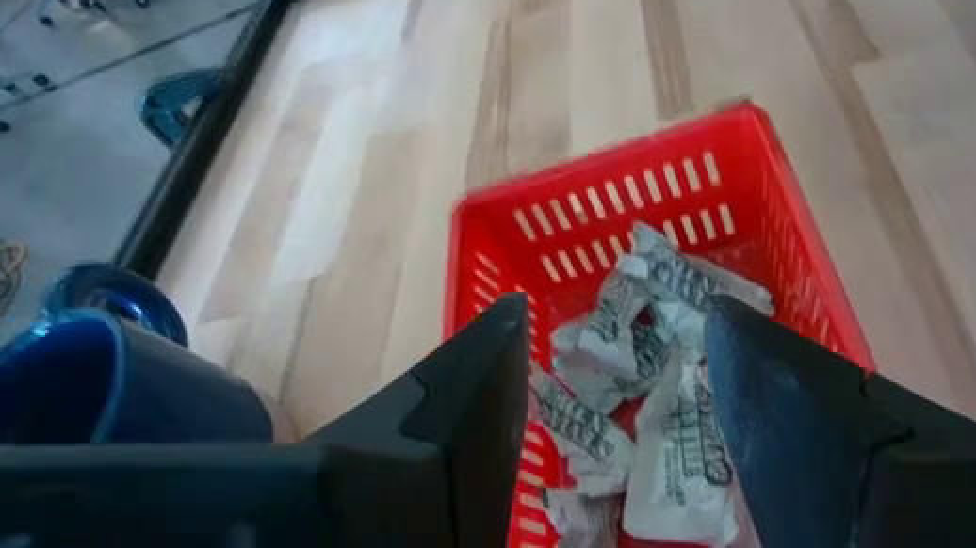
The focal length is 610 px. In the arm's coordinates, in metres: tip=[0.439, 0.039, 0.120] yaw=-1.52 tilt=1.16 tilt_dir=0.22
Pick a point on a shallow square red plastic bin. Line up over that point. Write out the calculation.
Shallow square red plastic bin: pixel (698, 179)
Spot straight below the gripper: (715, 491)
Offset right in the picture: about 0.015 m (as if seen from straight overhead; perspective puts the point's pixel left of the landing spot)
Offset up in the picture: about 0.097 m
Picture right, in the arm's axes = (cos(yaw), sin(yaw)) = (cos(-1.52), sin(-1.52)) = (0.051, -0.999)
Picture up, in the arm's axes = (-sin(yaw), cos(yaw)) = (0.999, 0.051)
Move = offset right * picture right + offset up * picture up = 0.015 * (0.051, -0.999) + 0.097 * (0.999, 0.051) = (0.098, -0.010) m
Target = tip + move = (0.439, 0.039) + (0.098, -0.010) = (0.537, 0.029) m
Distance to move = sqrt(0.098^2 + (-0.010)^2) = 0.099 m
Already lined up (within 0.02 m)? 0.099 >= 0.02, so no
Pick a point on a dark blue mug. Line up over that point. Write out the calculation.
Dark blue mug: pixel (91, 381)
Spot straight below the gripper: (715, 491)
Offset right in the picture: about -0.219 m
Offset up in the picture: about 0.051 m
Picture right, in the arm's axes = (cos(yaw), sin(yaw)) = (cos(-1.52), sin(-1.52)) = (0.051, -0.999)
Picture up, in the arm's axes = (-sin(yaw), cos(yaw)) = (0.999, 0.051)
Move = offset right * picture right + offset up * picture up = -0.219 * (0.051, -0.999) + 0.051 * (0.999, 0.051) = (0.040, 0.221) m
Target = tip + move = (0.439, 0.039) + (0.040, 0.221) = (0.479, 0.260) m
Distance to move = sqrt(0.040^2 + 0.221^2) = 0.225 m
Already lined up (within 0.02 m)? 0.225 >= 0.02, so no
